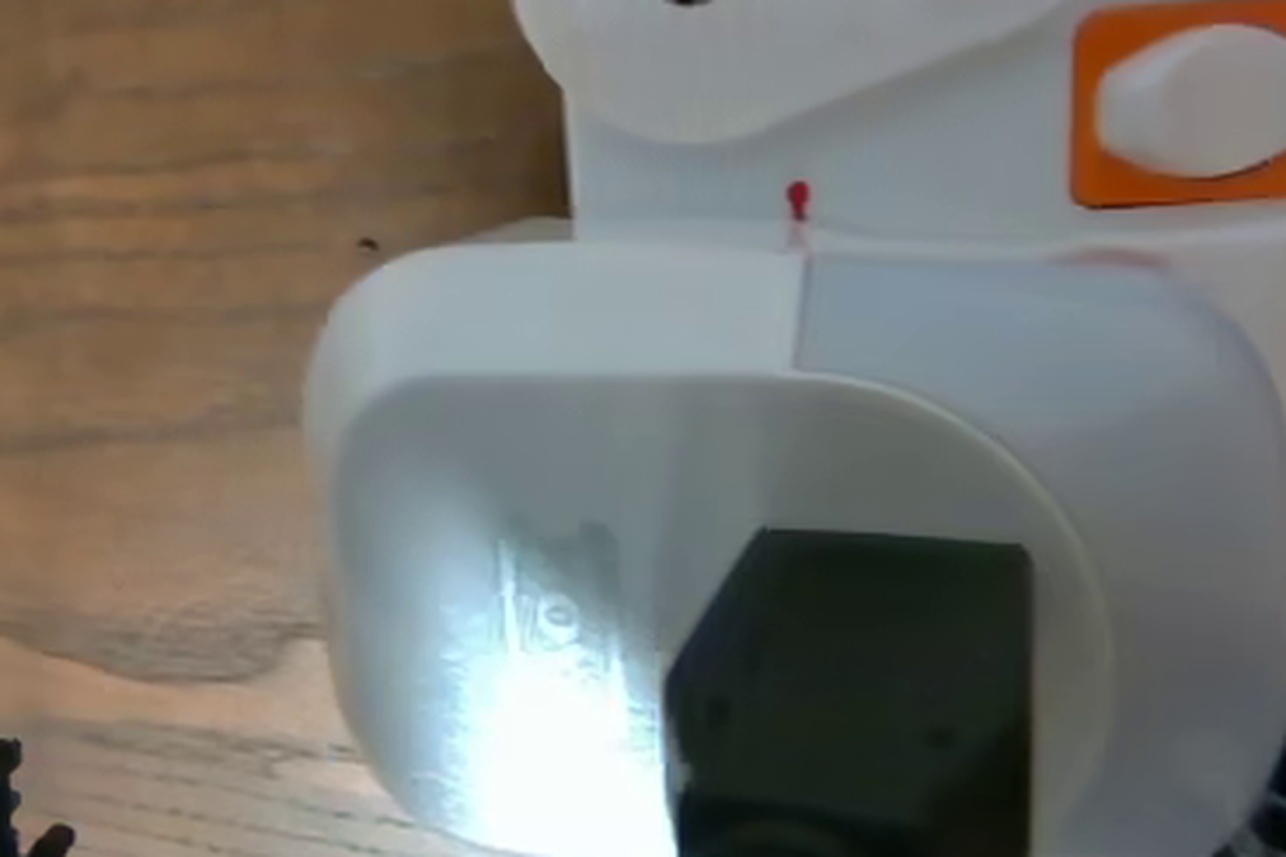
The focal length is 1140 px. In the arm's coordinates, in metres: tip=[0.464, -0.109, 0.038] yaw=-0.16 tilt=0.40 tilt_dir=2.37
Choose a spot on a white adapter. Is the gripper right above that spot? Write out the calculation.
White adapter: at (852, 451)
Spot straight below the gripper: (530, 796)
Gap right in the image ≈ 0.025 m
Gap up in the image ≈ 0.035 m
Image right, in the arm's axes = (cos(yaw), sin(yaw)) = (cos(-0.16), sin(-0.16)) = (0.987, -0.159)
Image up, in the arm's axes = (-sin(yaw), cos(yaw)) = (0.159, 0.987)
Move = gap right · image right + gap up · image up = 0.025 · (0.987, -0.159) + 0.035 · (0.159, 0.987) = (0.030, 0.031) m
New position = tip + move = (0.464, -0.109) + (0.030, 0.031) = (0.494, -0.078) m
Length of the move = √(0.030² + 0.031²) = 0.043 m
Lined up (within 0.02 m)? 0.043 ≥ 0.02, so no
